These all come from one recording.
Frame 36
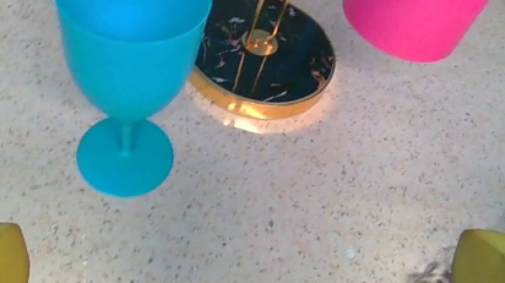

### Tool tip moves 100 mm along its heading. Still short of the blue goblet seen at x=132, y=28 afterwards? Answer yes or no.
Yes

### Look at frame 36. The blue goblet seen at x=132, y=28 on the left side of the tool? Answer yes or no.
Yes

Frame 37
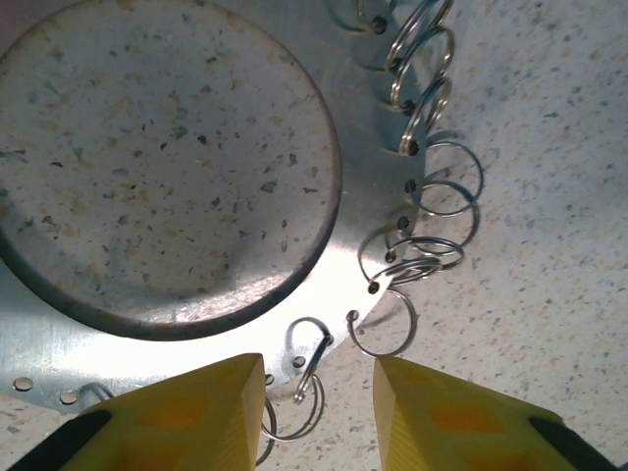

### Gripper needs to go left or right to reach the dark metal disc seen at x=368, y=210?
Right

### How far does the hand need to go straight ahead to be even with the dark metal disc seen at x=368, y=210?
40 mm

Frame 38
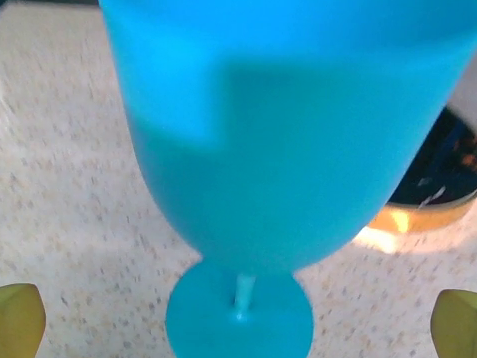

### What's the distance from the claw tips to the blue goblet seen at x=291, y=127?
51 mm

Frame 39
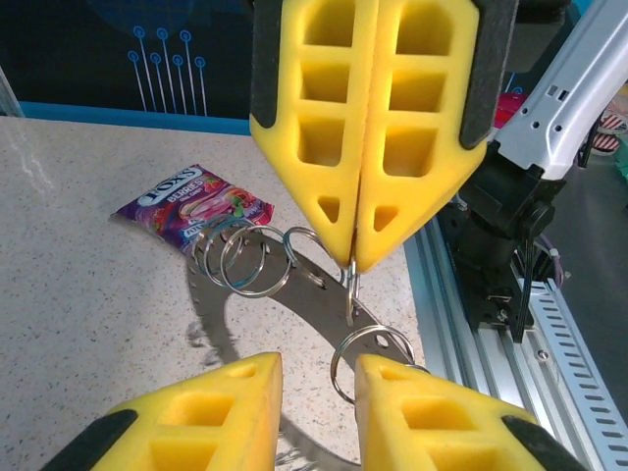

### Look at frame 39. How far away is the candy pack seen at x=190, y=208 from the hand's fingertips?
402 mm

